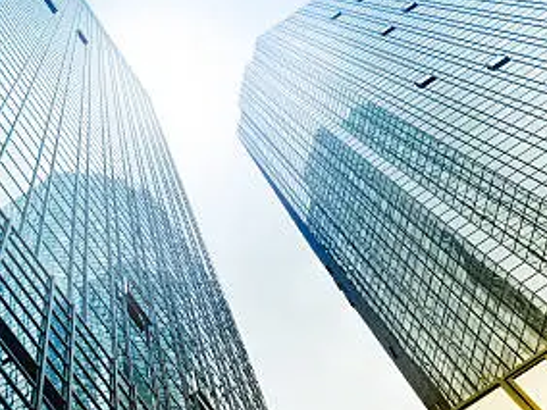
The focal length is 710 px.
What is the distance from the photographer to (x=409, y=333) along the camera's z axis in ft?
221

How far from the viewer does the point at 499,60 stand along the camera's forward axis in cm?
6662

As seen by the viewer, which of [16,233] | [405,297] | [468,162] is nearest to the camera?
[16,233]

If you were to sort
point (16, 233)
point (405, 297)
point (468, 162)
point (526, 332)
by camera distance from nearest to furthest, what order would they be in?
point (16, 233)
point (526, 332)
point (468, 162)
point (405, 297)

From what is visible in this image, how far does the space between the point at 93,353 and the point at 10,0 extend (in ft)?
163

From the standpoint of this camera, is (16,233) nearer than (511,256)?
Yes

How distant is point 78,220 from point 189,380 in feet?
41.3

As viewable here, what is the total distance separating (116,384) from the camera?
3197 centimetres

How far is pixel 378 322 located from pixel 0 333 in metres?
57.1

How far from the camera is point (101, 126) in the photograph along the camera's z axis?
73.3 m

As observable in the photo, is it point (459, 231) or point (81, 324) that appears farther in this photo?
point (459, 231)

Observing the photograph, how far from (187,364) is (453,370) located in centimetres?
2332

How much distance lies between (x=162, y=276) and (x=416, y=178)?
24812 mm

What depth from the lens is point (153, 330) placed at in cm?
4563

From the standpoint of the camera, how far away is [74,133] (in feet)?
191

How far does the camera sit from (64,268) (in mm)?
35963

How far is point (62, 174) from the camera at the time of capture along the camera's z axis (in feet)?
154

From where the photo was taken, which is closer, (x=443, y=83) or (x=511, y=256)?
(x=511, y=256)

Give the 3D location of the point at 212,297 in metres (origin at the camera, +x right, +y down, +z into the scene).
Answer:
(-6.76, 10.26, 78.38)

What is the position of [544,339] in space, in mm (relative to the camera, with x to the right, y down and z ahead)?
(16545, 8315, 44385)

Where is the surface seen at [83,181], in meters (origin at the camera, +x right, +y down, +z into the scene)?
(-14.26, -1.71, 53.09)

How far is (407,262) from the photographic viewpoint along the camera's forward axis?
65024mm

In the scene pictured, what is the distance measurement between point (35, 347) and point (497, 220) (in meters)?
36.1
